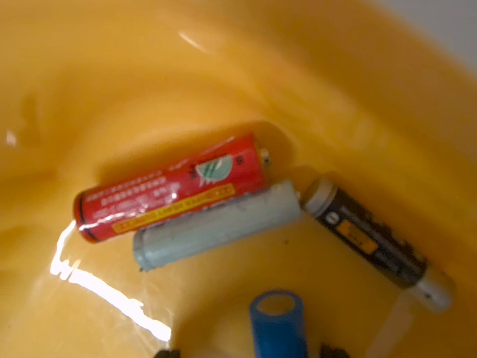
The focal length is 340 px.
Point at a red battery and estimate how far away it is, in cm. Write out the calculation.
Pixel: (216, 175)
Edge pixels: (75, 220), (266, 157)
Span in the image = √((266 − 75)² + (220 − 157)²) = 201 px
Actual span ≈ 4.7 cm
Depth = focal length × actual span / span in the image = 340 × 4.7 / 201 = 8.0 cm
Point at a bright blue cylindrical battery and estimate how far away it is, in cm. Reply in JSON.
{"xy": [276, 311], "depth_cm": 9.1}
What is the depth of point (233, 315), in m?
0.09
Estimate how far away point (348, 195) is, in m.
0.08
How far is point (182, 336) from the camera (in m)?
0.10
